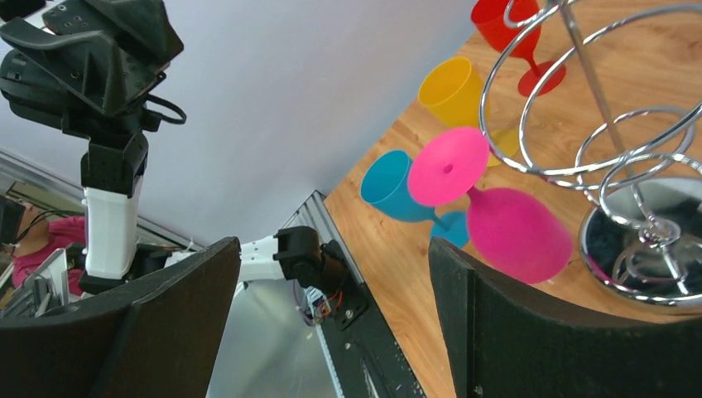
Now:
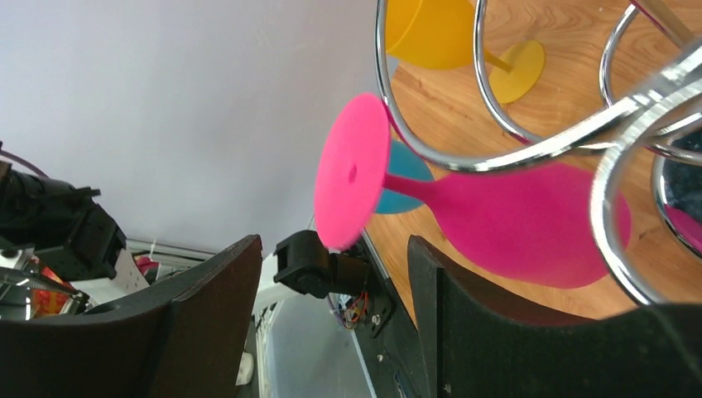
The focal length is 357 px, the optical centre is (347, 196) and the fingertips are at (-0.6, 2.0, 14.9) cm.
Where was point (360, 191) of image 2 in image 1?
[455, 178]
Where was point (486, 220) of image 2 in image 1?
[501, 223]
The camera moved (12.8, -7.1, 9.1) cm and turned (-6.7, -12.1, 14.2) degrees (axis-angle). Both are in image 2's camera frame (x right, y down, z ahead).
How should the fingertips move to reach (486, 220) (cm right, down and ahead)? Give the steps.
In image 1: (501, 223)
Lens distortion: small
With the camera's turn undone = (501, 223) rotated by (6.7, 12.1, -14.2) degrees = (598, 128)
Parallax in x = 598 - 486 = 112 px
Pixels from centre = 598 - 347 = 251 px
Depth = (focal length * move right - pixels from centre * move ahead) / parallax = (357 * 12.8 - 251 * 9.1) / 112 = (4569.6 - 2284.1) / 112 = 2285.5 / 112 = 20.4 cm
Right of the camera = (x - centre x) * depth / focal length = (486 - 347) * 20.4 / 357 = 7.9 cm
Down from the camera = (y - centre y) * depth / focal length = (220 - 196) * 20.4 / 357 = 1.4 cm
Offset = (right, down, depth) - fingertips = (7.9, 1.4, 20.4) - (-0.6, 2.0, 14.9) = (8.5, -0.6, 5.5) cm
Is that point where the fingertips would close? no
